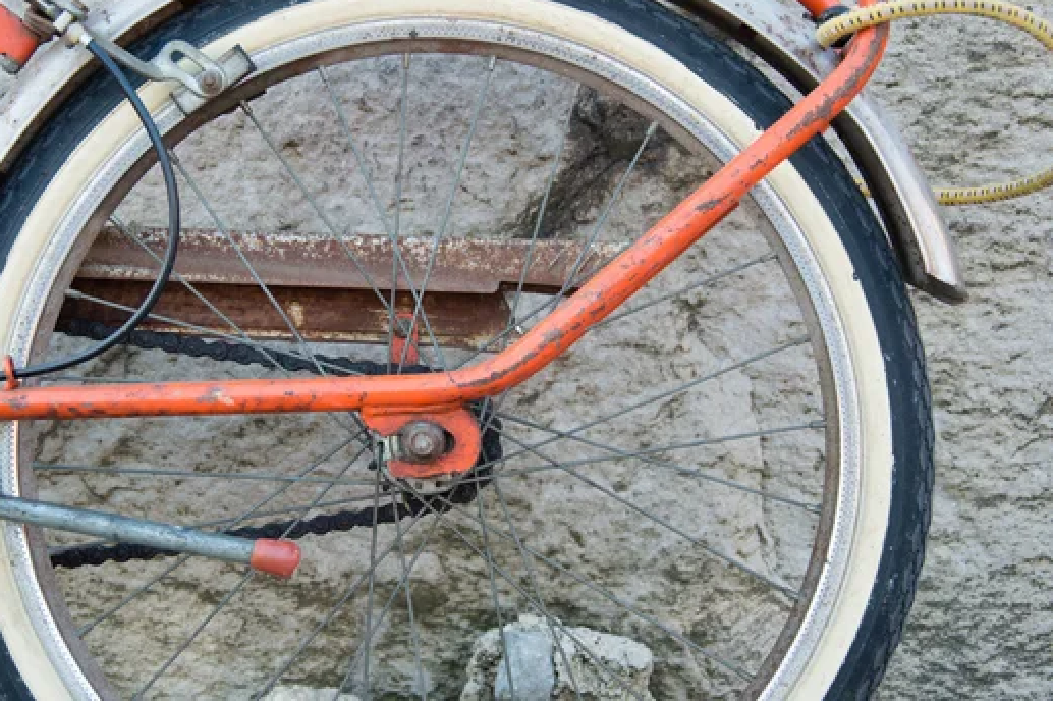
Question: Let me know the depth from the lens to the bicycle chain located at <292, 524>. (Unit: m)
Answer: 0.972 metres

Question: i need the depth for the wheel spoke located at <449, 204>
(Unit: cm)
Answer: 92.0 centimetres

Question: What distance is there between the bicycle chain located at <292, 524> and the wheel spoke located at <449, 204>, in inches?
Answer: 7.7 inches

